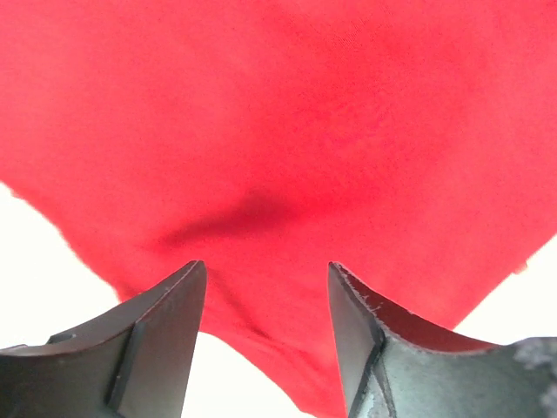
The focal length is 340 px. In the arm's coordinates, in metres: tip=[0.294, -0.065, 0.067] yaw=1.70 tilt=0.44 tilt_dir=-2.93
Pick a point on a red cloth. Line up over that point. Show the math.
Red cloth: pixel (267, 141)
Spot straight below the gripper: (273, 210)
Gap right in the picture: about -0.004 m
Gap up in the picture: about 0.042 m
Picture right, in the arm's axes = (cos(yaw), sin(yaw)) = (cos(1.70), sin(1.70)) = (-0.129, 0.992)
Picture up, in the arm's axes = (-sin(yaw), cos(yaw)) = (-0.992, -0.129)
Move = gap right * picture right + gap up * picture up = -0.004 * (-0.129, 0.992) + 0.042 * (-0.992, -0.129) = (-0.041, -0.009) m
New position = tip + move = (0.294, -0.065) + (-0.041, -0.009) = (0.253, -0.074) m
Distance to move = sqrt((-0.041)^2 + (-0.009)^2) = 0.042 m
Lined up before the move (within 0.02 m)? 0.042 >= 0.02, so no
